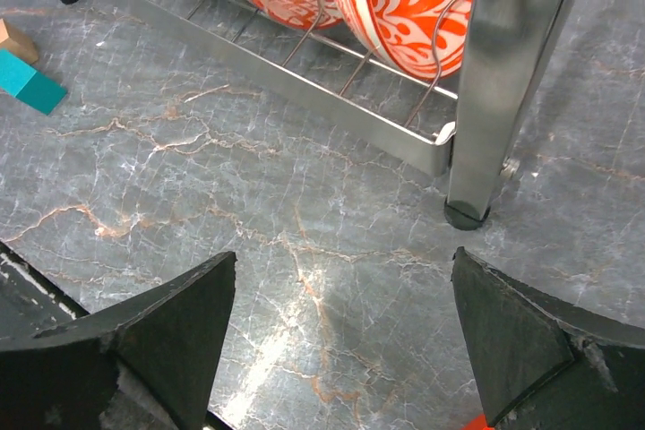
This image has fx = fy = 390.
forward gap from the gripper tips along the approach axis to the tan block - 21 centimetres
the tan block left/right of gripper - left
